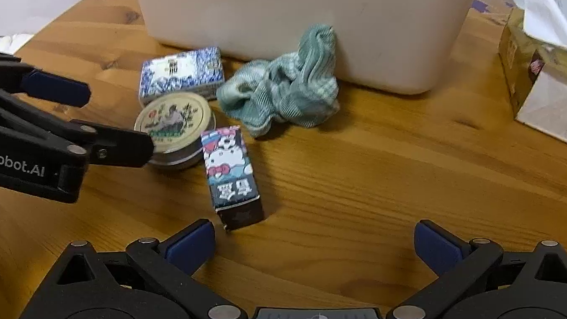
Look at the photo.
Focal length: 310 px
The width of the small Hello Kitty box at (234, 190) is 0.9 in.
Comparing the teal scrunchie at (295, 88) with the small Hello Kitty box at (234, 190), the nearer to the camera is the small Hello Kitty box.
